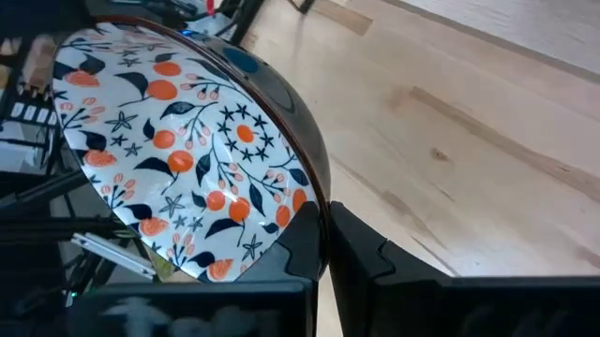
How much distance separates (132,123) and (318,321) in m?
0.315

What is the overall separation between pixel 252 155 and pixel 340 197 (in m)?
0.232

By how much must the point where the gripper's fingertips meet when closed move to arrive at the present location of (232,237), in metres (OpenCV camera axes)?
(-0.045, 0.017, 0.048)

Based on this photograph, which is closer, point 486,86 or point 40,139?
point 486,86

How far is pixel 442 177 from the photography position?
30.9 cm

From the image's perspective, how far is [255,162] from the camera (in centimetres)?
15.5

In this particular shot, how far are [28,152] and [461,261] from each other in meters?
4.166

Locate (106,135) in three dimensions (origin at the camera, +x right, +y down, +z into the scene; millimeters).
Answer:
(-96, -17, 150)

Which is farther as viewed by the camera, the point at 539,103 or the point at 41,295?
the point at 41,295

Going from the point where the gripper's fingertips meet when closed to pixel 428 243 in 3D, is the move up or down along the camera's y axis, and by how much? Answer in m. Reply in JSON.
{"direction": "down", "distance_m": 0.058}

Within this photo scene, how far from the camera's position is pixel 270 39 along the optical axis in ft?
1.546

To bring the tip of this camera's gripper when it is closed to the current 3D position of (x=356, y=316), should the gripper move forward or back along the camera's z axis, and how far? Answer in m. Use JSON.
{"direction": "back", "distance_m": 0.039}

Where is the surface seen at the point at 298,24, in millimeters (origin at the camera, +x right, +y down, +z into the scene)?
(0, -210, 443)

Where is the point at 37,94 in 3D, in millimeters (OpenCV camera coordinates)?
(-1162, -331, 1341)

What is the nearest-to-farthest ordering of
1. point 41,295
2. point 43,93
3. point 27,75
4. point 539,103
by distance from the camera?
point 539,103, point 41,295, point 27,75, point 43,93

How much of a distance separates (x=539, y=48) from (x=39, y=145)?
4.056 meters

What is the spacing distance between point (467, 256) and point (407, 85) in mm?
189

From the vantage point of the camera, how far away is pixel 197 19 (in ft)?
1.640

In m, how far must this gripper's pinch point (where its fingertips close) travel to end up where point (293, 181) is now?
0.042

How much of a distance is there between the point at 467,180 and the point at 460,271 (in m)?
0.088

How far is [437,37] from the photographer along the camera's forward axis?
329 mm

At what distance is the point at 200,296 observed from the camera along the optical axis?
0.113ft

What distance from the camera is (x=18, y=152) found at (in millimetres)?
3140

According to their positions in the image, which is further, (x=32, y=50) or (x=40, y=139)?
(x=40, y=139)

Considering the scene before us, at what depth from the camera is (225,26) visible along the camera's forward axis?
19.74 inches

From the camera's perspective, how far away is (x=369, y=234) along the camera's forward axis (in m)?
0.078

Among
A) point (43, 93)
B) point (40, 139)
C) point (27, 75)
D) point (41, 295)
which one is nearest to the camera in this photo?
point (41, 295)
